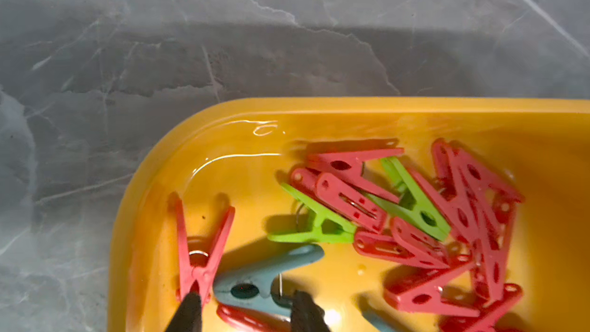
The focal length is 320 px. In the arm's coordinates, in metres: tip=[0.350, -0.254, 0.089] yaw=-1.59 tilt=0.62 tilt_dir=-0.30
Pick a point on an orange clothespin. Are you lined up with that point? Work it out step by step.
Orange clothespin: pixel (195, 275)
Where the gripper would land, going straight down: (226, 253)
Error right in the picture ≈ -0.016 m
Error up in the picture ≈ -0.008 m
Picture right, in the arm's axes = (cos(yaw), sin(yaw)) = (cos(-1.59), sin(-1.59)) = (-0.019, -1.000)
Picture up, in the arm's axes = (-sin(yaw), cos(yaw)) = (1.000, -0.019)
Move = error right × picture right + error up × picture up = -0.016 × (-0.019, -1.000) + (-0.008) × (1.000, -0.019) = (-0.008, 0.016) m
New position = tip + move = (0.350, -0.254) + (-0.008, 0.016) = (0.342, -0.238) m
Length of the move = √((-0.008)² + 0.016²) = 0.018 m
Lined up (within 0.02 m)? 0.018 < 0.02, so yes
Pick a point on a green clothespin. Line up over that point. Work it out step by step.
Green clothespin: pixel (415, 208)
Where the gripper would land, going straight down: (226, 253)
Error right in the picture ≈ 0.106 m
Error up in the picture ≈ 0.018 m
Picture right, in the arm's axes = (cos(yaw), sin(yaw)) = (cos(-1.59), sin(-1.59)) = (-0.019, -1.000)
Picture up, in the arm's axes = (-sin(yaw), cos(yaw)) = (1.000, -0.019)
Move = error right × picture right + error up × picture up = 0.106 × (-0.019, -1.000) + 0.018 × (1.000, -0.019) = (0.016, -0.106) m
New position = tip + move = (0.350, -0.254) + (0.016, -0.106) = (0.366, -0.360) m
Length of the move = √(0.016² + (-0.106)²) = 0.107 m
Lined up before moving (within 0.02 m)? 0.107 ≥ 0.02, so no
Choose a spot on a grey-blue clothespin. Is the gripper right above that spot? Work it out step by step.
Grey-blue clothespin: pixel (243, 287)
Where the gripper would land, going straight down: (226, 253)
Error right in the picture ≈ 0.008 m
Error up in the picture ≈ -0.017 m
Picture right, in the arm's axes = (cos(yaw), sin(yaw)) = (cos(-1.59), sin(-1.59)) = (-0.019, -1.000)
Picture up, in the arm's axes = (-sin(yaw), cos(yaw)) = (1.000, -0.019)
Move = error right × picture right + error up × picture up = 0.008 × (-0.019, -1.000) + (-0.017) × (1.000, -0.019) = (-0.017, -0.008) m
New position = tip + move = (0.350, -0.254) + (-0.017, -0.008) = (0.333, -0.262) m
Length of the move = √((-0.017)² + (-0.008)²) = 0.019 m
Lined up (within 0.02 m)? 0.019 < 0.02, so yes
